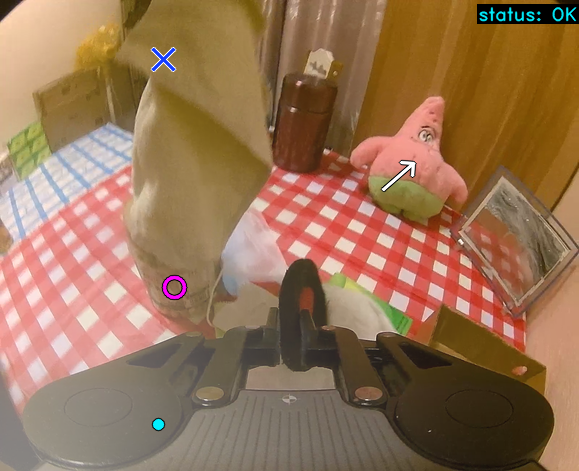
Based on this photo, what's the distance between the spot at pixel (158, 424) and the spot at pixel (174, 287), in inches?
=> 9.1
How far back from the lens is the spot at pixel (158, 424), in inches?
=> 1.8
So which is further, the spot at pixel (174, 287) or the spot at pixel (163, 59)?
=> spot at pixel (174, 287)
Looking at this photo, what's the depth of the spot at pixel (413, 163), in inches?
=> 16.3
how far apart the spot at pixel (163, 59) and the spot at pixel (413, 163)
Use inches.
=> 16.5
